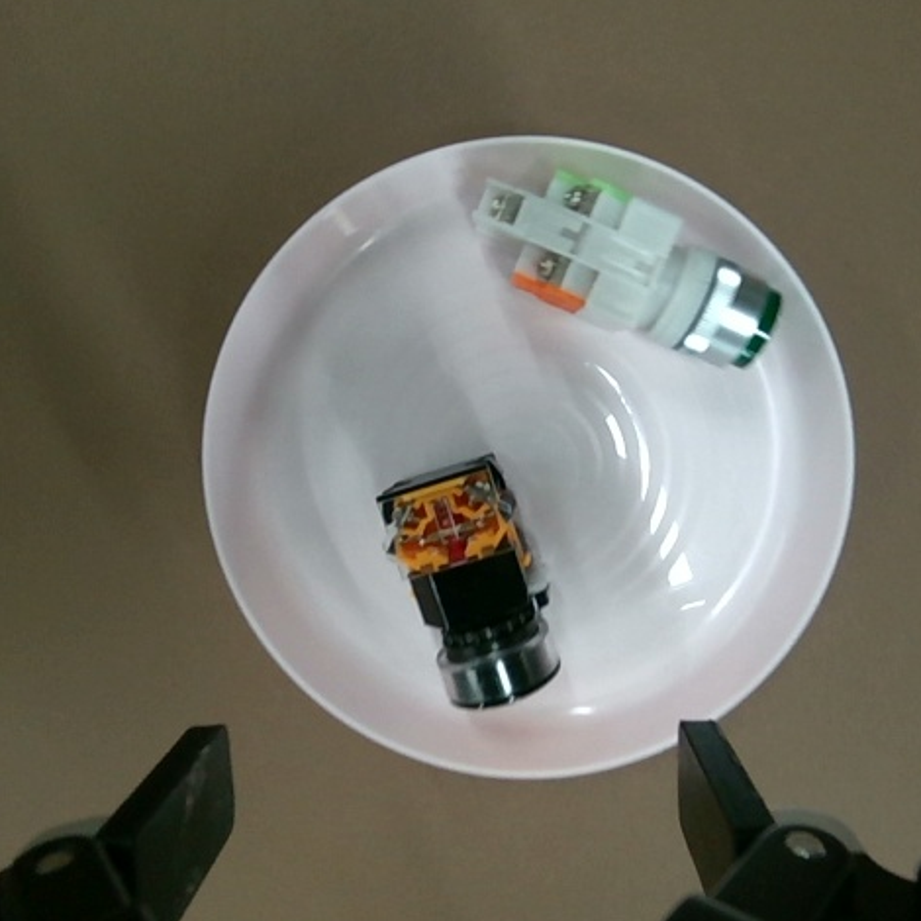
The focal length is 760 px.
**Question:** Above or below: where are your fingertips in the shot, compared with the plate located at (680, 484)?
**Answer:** Below

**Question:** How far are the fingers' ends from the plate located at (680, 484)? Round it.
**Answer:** Approximately 4 inches

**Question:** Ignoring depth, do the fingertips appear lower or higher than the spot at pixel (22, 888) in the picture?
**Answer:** Higher

